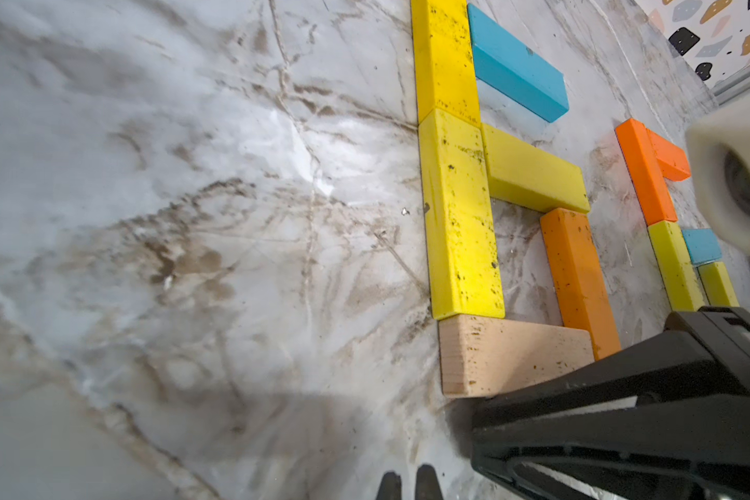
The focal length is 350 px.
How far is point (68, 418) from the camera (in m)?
0.08
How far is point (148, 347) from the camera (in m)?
0.09
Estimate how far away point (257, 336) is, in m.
0.11
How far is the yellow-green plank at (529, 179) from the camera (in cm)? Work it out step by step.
Physical span ≈ 3.5 cm
Edges: (518, 205), (543, 150)
Span in the image = √((543 - 518)² + (205 - 150)²) = 60 px
Depth = focal length · physical span / span in the image = 350 · 3.5 / 60 = 20.4 cm
